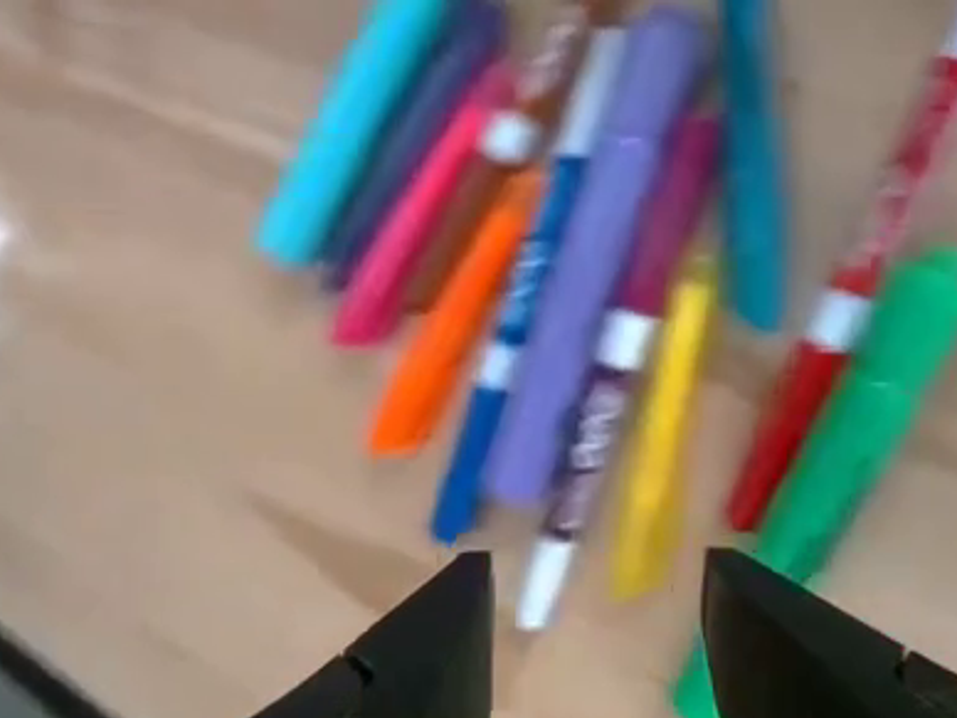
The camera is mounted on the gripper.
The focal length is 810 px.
> Would pushing the purple marker at (x=667, y=50) to the left, as seen from the camera, move it toward the green marker at (x=928, y=307)?
No
> Which way would a fan aimed from the green marker at (x=928, y=307) at the purple marker at (x=667, y=50) push the air, right or left as seen by the camera?
Left
